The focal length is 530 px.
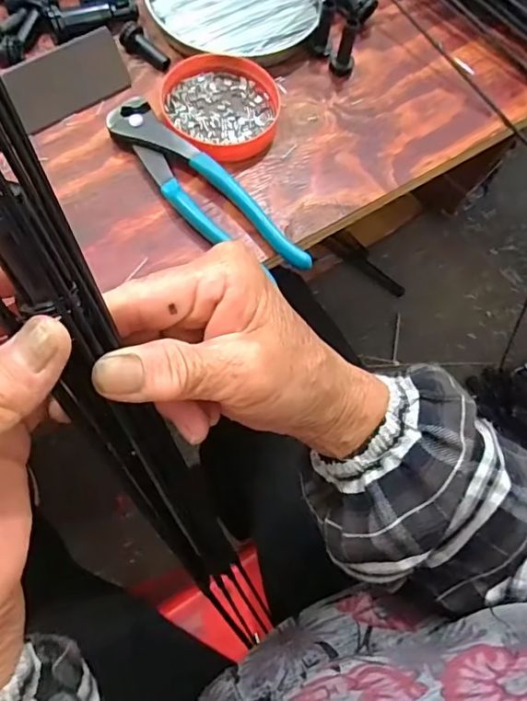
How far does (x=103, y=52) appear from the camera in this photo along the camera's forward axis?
0.367m

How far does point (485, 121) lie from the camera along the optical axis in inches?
15.84

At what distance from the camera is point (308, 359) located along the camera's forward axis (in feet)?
0.735

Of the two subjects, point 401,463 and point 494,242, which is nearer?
point 401,463

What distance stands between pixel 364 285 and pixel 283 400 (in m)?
1.082

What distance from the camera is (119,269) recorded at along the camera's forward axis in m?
0.324

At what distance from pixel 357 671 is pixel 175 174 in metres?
0.307

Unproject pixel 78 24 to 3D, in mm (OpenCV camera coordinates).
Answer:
(-132, -233, 378)

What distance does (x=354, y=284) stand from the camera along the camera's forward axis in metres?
1.254

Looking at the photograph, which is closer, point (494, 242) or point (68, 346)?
point (68, 346)

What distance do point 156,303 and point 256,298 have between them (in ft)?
0.131

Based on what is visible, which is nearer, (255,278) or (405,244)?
(255,278)

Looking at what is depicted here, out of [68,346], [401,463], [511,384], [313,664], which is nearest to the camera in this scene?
[68,346]

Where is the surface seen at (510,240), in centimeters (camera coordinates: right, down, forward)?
(64.4, -28.7, 137.8)

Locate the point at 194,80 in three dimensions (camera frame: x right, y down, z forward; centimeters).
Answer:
(-5.0, -19.6, 38.3)

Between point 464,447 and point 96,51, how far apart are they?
348 mm

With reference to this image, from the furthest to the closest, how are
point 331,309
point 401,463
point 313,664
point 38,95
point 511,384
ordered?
point 331,309
point 511,384
point 38,95
point 313,664
point 401,463

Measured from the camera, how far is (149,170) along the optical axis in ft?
1.137

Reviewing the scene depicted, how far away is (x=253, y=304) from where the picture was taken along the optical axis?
8.45 inches

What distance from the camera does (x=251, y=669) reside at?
0.345 m

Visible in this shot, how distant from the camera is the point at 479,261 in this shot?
4.377 ft

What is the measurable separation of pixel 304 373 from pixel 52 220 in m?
0.113

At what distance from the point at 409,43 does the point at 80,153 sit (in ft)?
0.905
